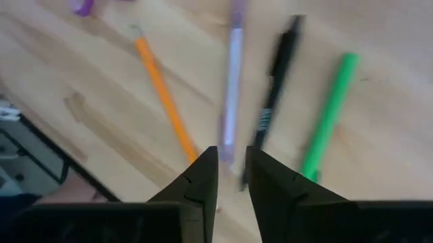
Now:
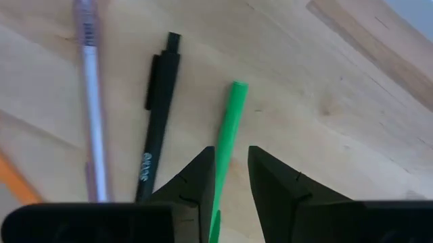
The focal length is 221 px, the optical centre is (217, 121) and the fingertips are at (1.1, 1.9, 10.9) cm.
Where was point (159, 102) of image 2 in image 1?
[279, 71]
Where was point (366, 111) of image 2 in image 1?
out of view
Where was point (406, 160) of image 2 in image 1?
out of view
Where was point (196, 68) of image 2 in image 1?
[314, 43]
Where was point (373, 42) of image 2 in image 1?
out of view
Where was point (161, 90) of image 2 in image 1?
[284, 60]
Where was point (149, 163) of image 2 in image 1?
[267, 116]
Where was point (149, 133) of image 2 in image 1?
[272, 94]
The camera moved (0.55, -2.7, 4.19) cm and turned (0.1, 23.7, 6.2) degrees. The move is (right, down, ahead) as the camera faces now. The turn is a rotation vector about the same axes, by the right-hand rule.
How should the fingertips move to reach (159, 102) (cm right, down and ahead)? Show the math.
In image 1: (279, 71)
Lens distortion: small
With the camera's turn undone = (279, 71) rotated by (-0.1, -23.7, -6.2) degrees = (180, 71)
Shift in y = 71 - 102 = -31 px
Pixels from centre = 71 - 121 = -50 px
Depth = (focal length * move down - pixels from centre * move ahead) / shift = (221 * (-2.7) - (-50) * 4.19) / (-31) = (-596.7 - (-209.5)) / (-31) = -387.2 / (-31) = 12.5 cm
Right of the camera = (x - centre x) * depth / focal length = (159 - 217) * 12.5 / 221 = -3.3 cm
Down from the camera = (y - centre y) * depth / focal length = (102 - 121) * 12.5 / 221 = -1.1 cm
Offset = (right, down, depth) - fingertips = (-3.3, -1.1, 12.5) - (1.1, 1.9, 10.9) = (-4.4, -3.0, 1.6) cm
Would the fingertips close on that exact spot? no
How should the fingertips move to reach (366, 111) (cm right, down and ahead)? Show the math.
In image 1: out of view, so can't triangulate
Depth ≈ 12.9 cm
Right of the camera = (x - centre x) * depth / focal length = (366 - 217) * 12.9 / 221 = 8.7 cm
Down from the camera = (y - centre y) * depth / focal length = (111 - 121) * 12.9 / 221 = -0.6 cm
Offset = (right, down, depth) - fingertips = (8.7, -0.6, 12.9) - (1.1, 1.9, 10.9) = (7.6, -2.5, 2.0) cm
Would the fingertips close on that exact spot? no
